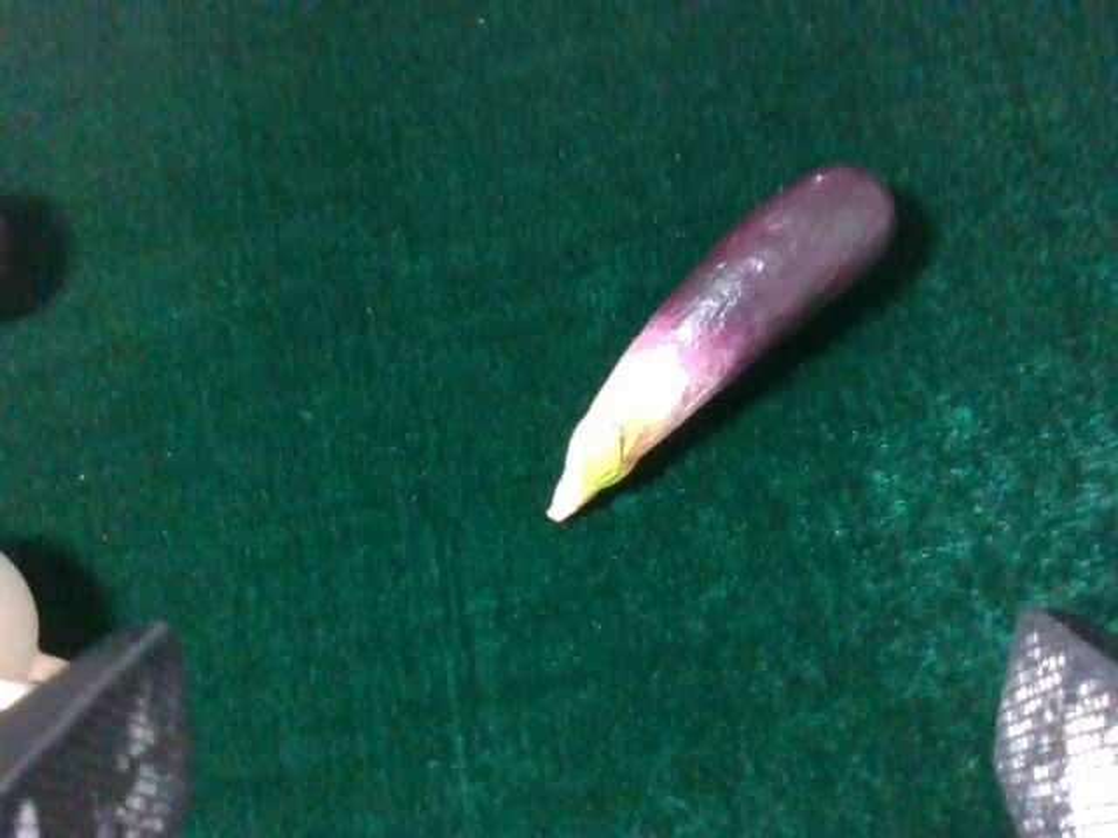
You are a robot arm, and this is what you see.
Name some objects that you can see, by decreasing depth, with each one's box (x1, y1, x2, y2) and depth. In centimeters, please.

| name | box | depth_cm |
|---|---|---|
| white round object | [0, 553, 38, 683] | 42.3 |
| dark purple object | [634, 166, 894, 396] | 38.4 |
| purple eggplant | [547, 166, 896, 522] | 38.3 |

